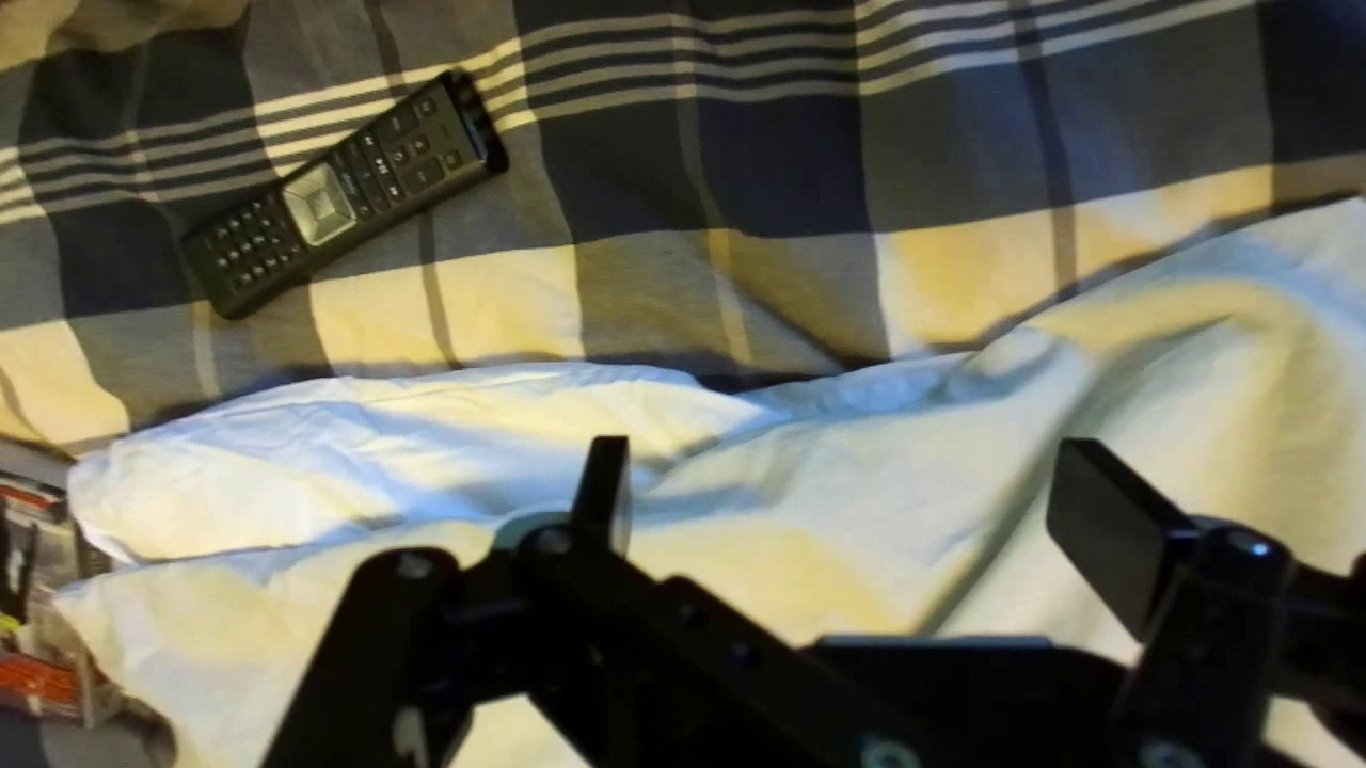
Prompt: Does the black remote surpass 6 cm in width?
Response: No.

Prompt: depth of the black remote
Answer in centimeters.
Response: 38.9

